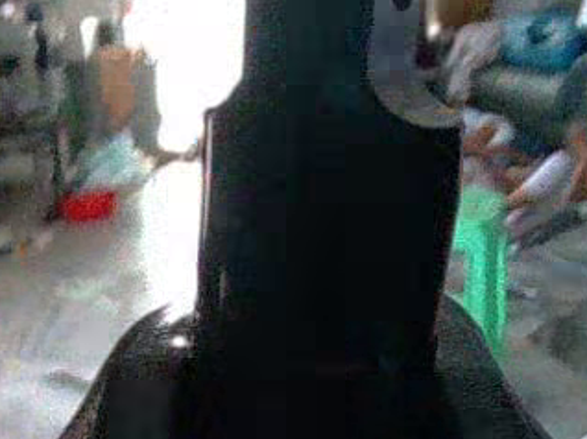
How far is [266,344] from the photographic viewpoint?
0.215 ft

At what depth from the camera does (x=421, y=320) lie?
2.65 inches

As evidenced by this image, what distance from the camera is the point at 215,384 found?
69mm

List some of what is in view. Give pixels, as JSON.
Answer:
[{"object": "person", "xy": [560, 172]}]

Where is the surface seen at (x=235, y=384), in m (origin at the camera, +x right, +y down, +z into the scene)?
(-0.005, 0.015, 0.068)

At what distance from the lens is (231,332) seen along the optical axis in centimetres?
6.7

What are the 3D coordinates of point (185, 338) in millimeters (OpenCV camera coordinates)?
(-11, 13, 78)

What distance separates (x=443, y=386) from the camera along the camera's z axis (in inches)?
2.94

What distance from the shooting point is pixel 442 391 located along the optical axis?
0.07 metres

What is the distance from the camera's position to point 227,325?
6.7 centimetres

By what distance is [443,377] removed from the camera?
0.250ft
